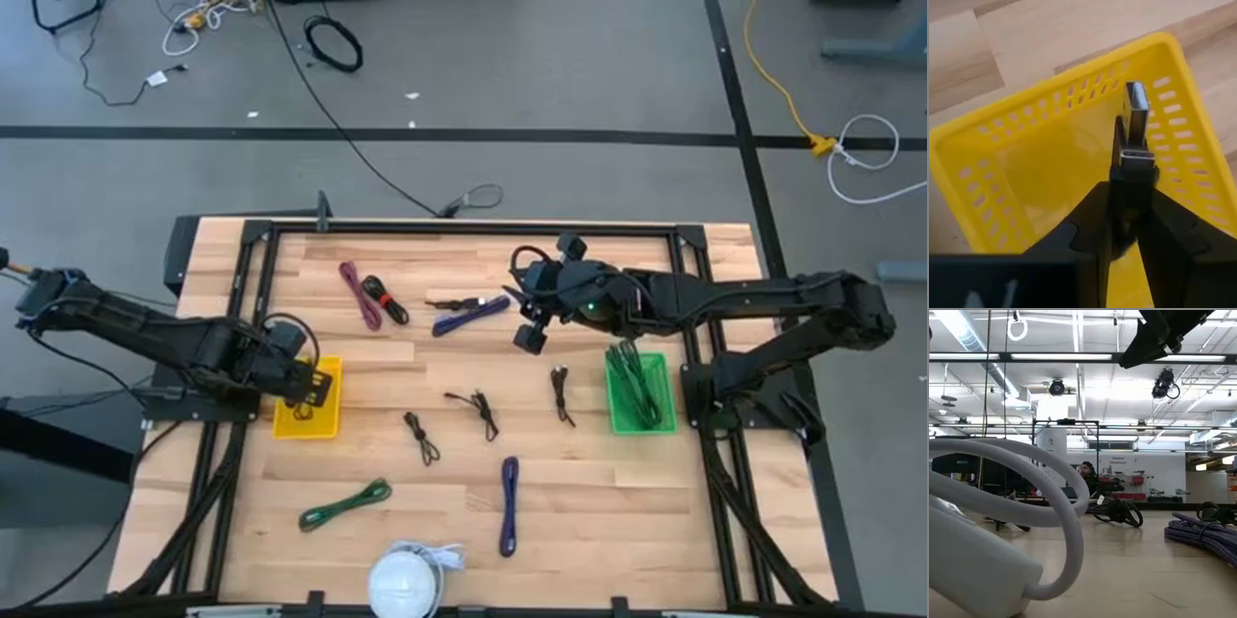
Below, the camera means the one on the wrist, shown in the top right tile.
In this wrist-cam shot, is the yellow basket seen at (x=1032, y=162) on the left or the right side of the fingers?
My answer: left.
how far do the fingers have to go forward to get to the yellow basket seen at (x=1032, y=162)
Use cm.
6.2 centimeters in the pointing direction.
